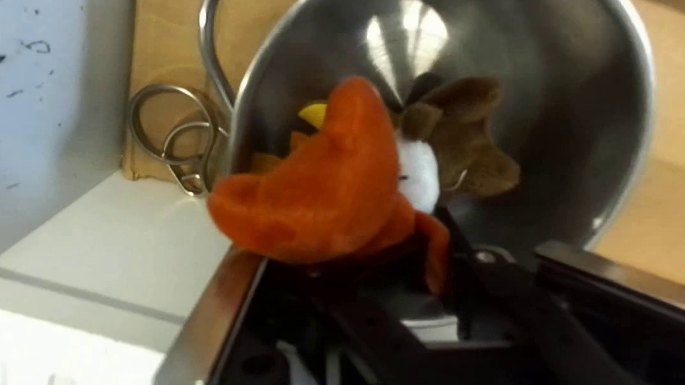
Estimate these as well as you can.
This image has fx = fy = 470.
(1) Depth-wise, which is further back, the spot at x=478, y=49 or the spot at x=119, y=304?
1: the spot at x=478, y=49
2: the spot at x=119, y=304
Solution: 1: the spot at x=478, y=49
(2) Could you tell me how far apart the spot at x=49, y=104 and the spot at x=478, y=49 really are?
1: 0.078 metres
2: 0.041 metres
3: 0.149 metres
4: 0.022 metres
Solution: 3: 0.149 metres
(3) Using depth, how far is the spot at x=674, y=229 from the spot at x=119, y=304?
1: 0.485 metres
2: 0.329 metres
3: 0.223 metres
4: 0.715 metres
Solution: 3: 0.223 metres
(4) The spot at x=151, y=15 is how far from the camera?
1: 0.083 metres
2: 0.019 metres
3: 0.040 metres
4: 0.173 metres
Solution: 4: 0.173 metres
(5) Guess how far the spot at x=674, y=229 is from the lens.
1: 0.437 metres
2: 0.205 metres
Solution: 2: 0.205 metres
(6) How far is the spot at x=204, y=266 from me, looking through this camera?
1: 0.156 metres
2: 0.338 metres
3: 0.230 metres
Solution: 1: 0.156 metres
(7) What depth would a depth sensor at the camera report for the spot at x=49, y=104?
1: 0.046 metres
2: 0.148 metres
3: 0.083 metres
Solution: 2: 0.148 metres
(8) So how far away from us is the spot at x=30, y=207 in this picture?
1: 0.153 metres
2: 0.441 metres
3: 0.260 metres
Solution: 1: 0.153 metres
